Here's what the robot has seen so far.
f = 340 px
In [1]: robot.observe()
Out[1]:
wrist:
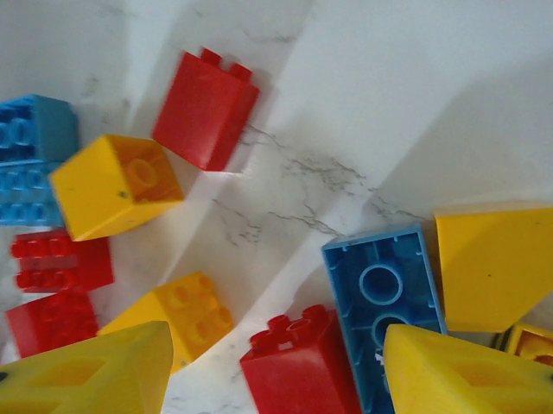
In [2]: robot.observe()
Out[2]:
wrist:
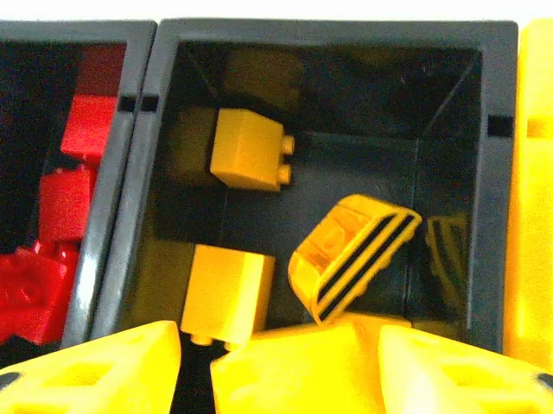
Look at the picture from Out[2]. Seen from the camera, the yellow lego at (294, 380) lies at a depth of 125 mm.
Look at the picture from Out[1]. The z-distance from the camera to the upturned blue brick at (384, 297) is 107 mm.
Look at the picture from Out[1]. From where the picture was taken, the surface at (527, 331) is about 96 mm away.
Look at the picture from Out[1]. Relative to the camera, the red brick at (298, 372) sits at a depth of 109 mm.
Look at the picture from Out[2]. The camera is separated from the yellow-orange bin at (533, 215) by 91 mm.
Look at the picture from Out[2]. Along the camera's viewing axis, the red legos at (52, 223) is 184 mm out.
